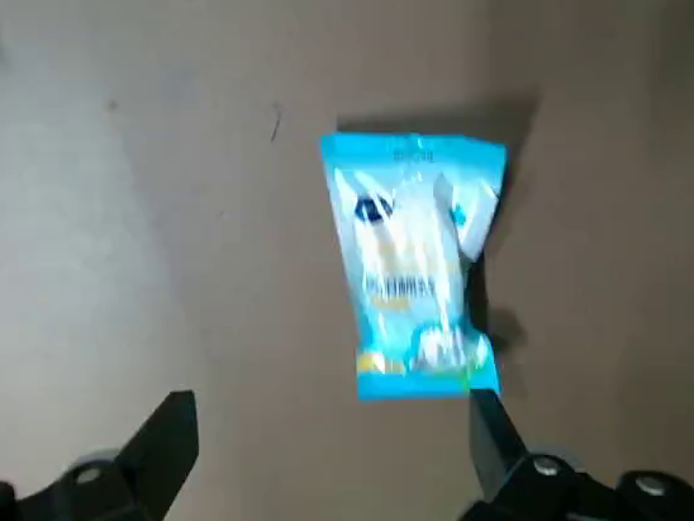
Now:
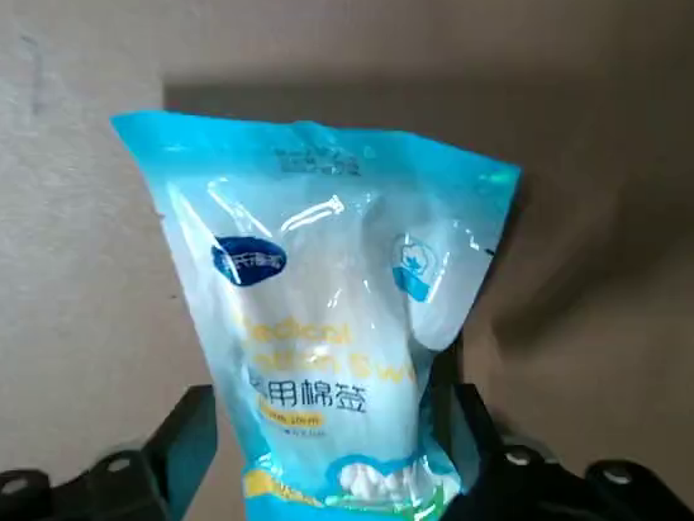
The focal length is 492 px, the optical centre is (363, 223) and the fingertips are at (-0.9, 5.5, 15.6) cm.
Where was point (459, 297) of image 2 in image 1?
[481, 224]
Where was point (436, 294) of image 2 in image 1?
[470, 222]
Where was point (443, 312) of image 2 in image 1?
[475, 233]
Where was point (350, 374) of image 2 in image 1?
[425, 272]
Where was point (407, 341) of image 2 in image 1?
[456, 250]
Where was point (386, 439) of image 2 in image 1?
[447, 311]
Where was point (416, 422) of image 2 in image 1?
[463, 302]
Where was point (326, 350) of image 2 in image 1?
[412, 259]
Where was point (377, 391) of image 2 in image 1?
[441, 281]
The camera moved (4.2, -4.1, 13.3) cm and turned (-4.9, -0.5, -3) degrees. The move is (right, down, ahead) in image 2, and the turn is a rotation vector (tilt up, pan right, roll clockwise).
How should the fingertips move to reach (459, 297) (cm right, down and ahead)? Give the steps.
Match in image 1: (481, 224)
Lens distortion: small
With the camera's turn undone = (481, 224) rotated by (4.9, 0.5, 3) degrees = (487, 188)
Disparity in y = 188 - 297 = -109 px
Pixels from centre = 188 - 223 = -35 px
Depth = (focal length * move down - pixels from centre * move ahead) / disparity = (492 * (-4.1) - (-35) * 13.3) / (-109) = (-2017.2 - (-465.5)) / (-109) = -1551.7 / (-109) = 14.2 cm
Right of the camera = (x - centre x) * depth / focal length = (459 - 363) * 14.2 / 492 = 2.8 cm
Down from the camera = (y - centre y) * depth / focal length = (297 - 223) * 14.2 / 492 = 2.1 cm
Offset = (right, down, depth) - fingertips = (2.8, 2.1, 14.2) - (-0.9, 5.5, 15.6) = (3.7, -3.4, -1.4) cm
Would closing now pinch that exact spot? no
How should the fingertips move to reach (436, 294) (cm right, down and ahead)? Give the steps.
Match in image 1: (470, 222)
Lens distortion: small
With the camera's turn undone = (470, 222) rotated by (4.9, 0.5, 3) degrees = (476, 186)
Disparity in y = 186 - 294 = -108 px
Pixels from centre = 186 - 223 = -37 px
Depth = (focal length * move down - pixels from centre * move ahead) / disparity = (492 * (-4.1) - (-37) * 13.3) / (-108) = (-2017.2 - (-492.1)) / (-108) = -1525.1 / (-108) = 14.1 cm
Right of the camera = (x - centre x) * depth / focal length = (436 - 363) * 14.1 / 492 = 2.1 cm
Down from the camera = (y - centre y) * depth / focal length = (294 - 223) * 14.1 / 492 = 2.0 cm
Offset = (right, down, depth) - fingertips = (2.1, 2.0, 14.1) - (-0.9, 5.5, 15.6) = (3.0, -3.5, -1.5) cm
Would closing now pinch that exact spot? no
